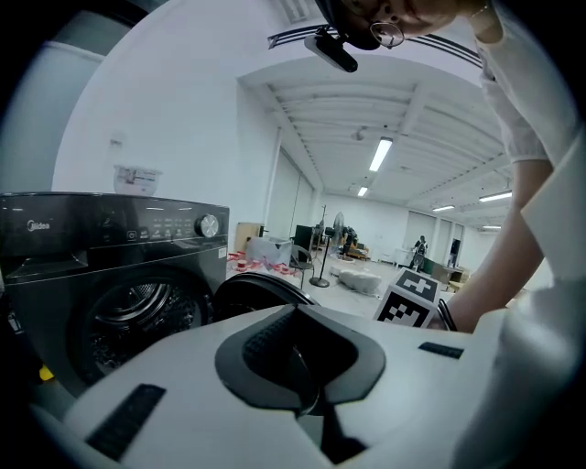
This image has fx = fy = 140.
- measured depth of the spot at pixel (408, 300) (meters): 0.128
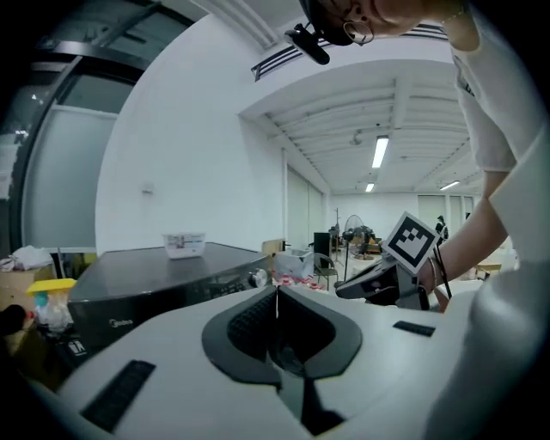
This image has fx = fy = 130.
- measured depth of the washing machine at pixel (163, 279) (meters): 0.227
